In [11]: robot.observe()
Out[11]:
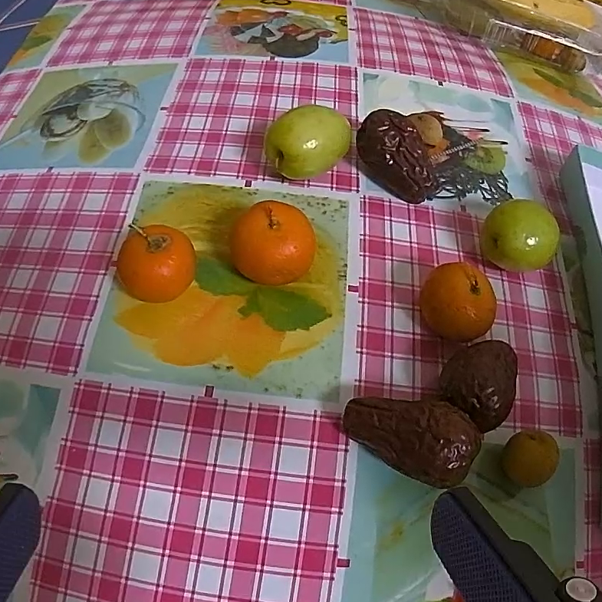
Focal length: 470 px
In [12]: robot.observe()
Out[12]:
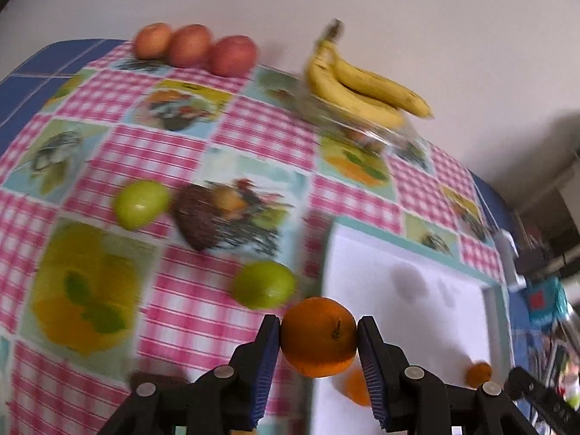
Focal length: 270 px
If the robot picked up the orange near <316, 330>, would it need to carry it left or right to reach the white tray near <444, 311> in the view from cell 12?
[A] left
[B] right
B
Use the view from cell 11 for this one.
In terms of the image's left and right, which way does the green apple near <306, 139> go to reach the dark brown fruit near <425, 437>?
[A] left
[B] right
B
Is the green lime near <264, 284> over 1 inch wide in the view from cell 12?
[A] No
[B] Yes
B
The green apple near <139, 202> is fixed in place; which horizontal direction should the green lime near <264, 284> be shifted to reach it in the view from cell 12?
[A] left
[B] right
A
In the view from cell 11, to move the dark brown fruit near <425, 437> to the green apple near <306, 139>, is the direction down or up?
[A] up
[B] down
A
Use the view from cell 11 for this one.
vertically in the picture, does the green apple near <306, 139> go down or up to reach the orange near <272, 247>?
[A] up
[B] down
B
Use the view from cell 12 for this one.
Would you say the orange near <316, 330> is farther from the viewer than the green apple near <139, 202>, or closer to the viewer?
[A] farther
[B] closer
B
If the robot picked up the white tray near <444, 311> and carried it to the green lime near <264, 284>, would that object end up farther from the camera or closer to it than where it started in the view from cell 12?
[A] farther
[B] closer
B
